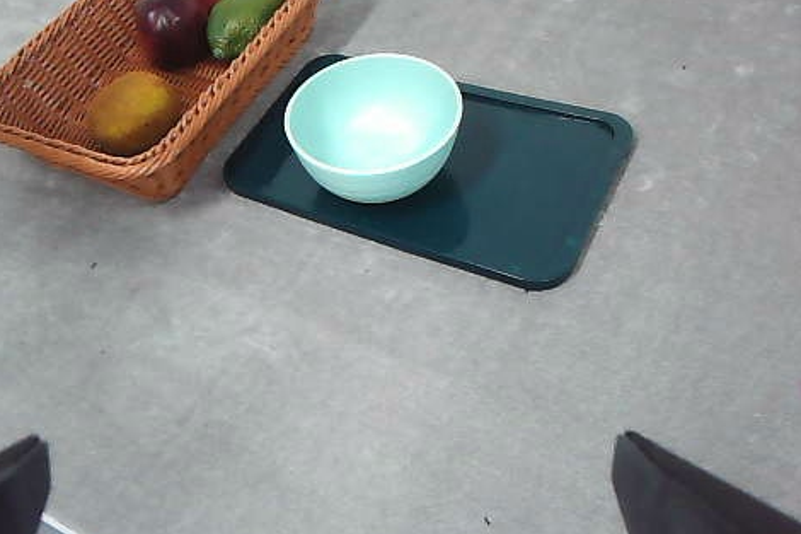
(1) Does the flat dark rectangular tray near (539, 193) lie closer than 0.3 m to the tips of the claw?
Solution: no
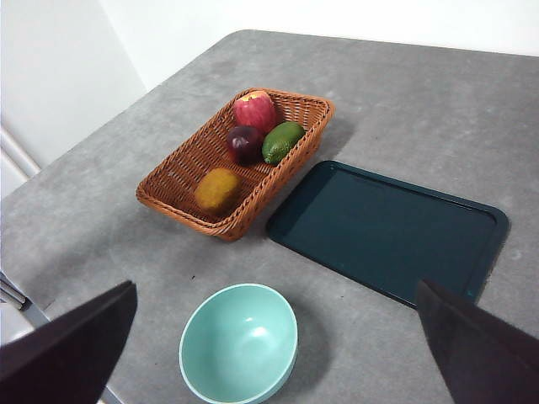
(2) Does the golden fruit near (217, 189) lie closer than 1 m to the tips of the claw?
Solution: yes
